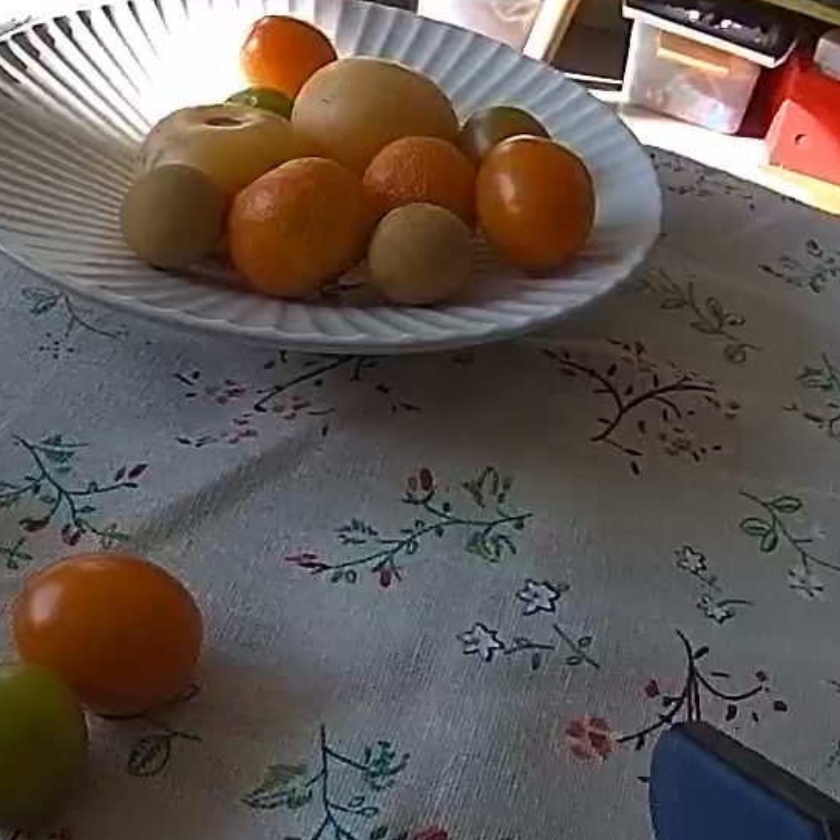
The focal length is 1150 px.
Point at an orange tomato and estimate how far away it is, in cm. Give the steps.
Position in the image: (113, 627)
Endpoints: (35, 572), (190, 687)
Size in the image = sqrt((190 - 35)**2 + (687 - 572)**2) = 193 px
True size ~ 3.6 cm
Depth = focal length * true size / size in the image = 1150 * 3.6 / 193 = 21.5 cm
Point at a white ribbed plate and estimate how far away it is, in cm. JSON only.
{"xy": [36, 132], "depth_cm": 32.5}
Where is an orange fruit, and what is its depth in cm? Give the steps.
Position in the image: (301, 223)
Endpoints: (235, 268), (363, 185)
Size in the image = sqrt((363 - 235)**2 + (268 - 185)**2) = 153 px
True size ~ 3.8 cm
Depth = focal length * true size / size in the image = 1150 * 3.8 / 153 = 28.6 cm
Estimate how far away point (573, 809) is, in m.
0.202
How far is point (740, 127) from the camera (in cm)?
116.3
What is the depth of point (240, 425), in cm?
27.5
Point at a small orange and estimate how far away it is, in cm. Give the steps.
Position in the image: (422, 167)
Endpoints: (368, 168), (475, 183)
Size in the image = sqrt((475 - 368)**2 + (183 - 168)**2) = 108 px
True size ~ 2.8 cm
Depth = focal length * true size / size in the image = 1150 * 2.8 / 108 = 29.8 cm
